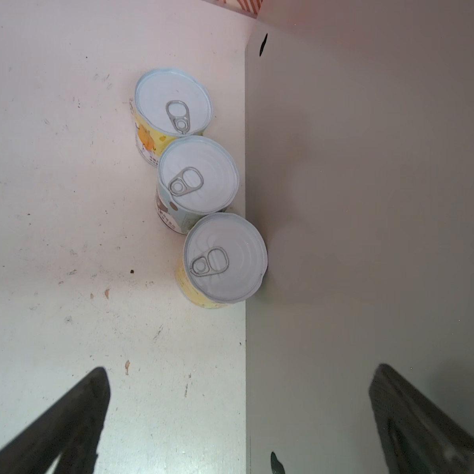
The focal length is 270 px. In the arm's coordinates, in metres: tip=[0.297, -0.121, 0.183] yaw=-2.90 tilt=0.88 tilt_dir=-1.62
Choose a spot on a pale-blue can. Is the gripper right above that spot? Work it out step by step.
Pale-blue can: at (197, 176)
Where the gripper would land: (174, 359)
Error right in the picture ≈ 0.001 m
Error up in the picture ≈ 0.146 m
Picture right, in the arm's axes = (cos(yaw), sin(yaw)) = (cos(-2.90), sin(-2.90)) = (-0.971, -0.239)
Picture up, in the arm's axes = (-sin(yaw), cos(yaw)) = (0.239, -0.971)
Move = error right × picture right + error up × picture up = 0.001 × (-0.971, -0.239) + 0.146 × (0.239, -0.971) = (0.034, -0.142) m
Target = tip + move = (0.297, -0.121) + (0.034, -0.142) = (0.331, -0.263) m
Distance to move = √(0.034² + (-0.142)²) = 0.146 m
Lined up (within 0.02 m)? 0.146 ≥ 0.02, so no
